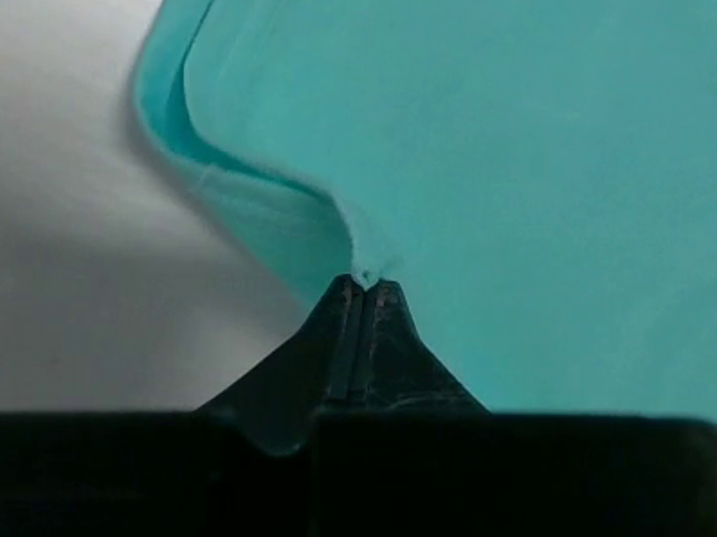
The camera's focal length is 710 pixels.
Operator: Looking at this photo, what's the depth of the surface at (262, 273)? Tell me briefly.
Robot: 20.5 cm.
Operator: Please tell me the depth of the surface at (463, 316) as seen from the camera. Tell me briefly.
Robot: Estimated at 22.8 cm.
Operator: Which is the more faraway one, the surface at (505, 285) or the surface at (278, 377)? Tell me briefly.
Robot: My answer is the surface at (505, 285).
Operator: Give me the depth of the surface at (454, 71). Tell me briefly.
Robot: Maybe 20.2 cm.
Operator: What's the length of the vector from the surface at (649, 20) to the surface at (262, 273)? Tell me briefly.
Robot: 14.6 cm or so.
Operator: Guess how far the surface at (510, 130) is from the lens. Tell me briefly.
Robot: It's about 21.3 cm away.
